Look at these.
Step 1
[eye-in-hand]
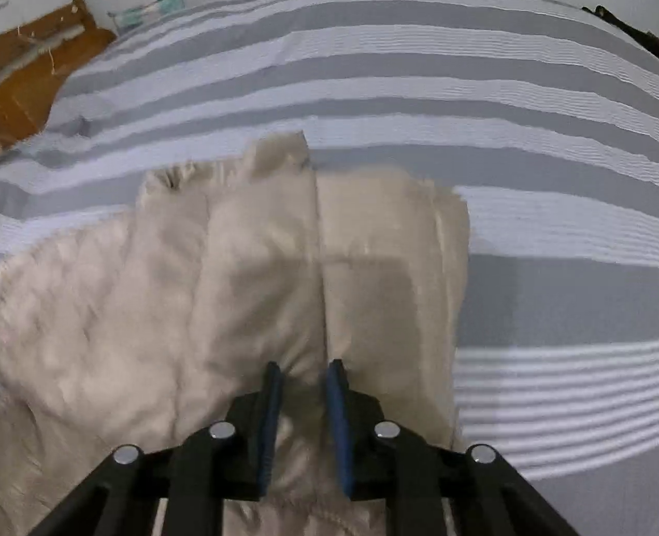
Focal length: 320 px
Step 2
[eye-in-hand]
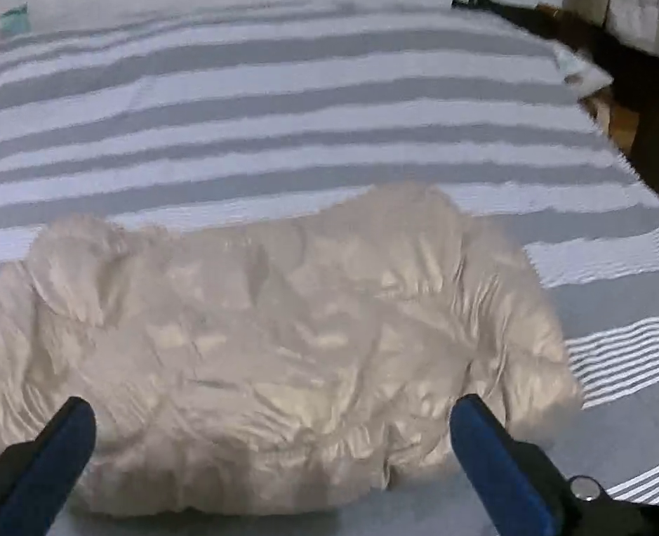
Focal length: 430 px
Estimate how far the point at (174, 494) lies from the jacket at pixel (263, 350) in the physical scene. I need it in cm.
10.5

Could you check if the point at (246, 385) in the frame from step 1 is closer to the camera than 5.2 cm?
no

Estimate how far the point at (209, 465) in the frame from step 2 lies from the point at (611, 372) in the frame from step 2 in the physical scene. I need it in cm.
44.1

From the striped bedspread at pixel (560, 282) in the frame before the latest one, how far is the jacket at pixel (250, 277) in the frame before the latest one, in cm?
21.9

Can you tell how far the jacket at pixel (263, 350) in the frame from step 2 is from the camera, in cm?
26.3

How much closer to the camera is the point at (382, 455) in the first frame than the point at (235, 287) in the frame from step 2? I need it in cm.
21.6

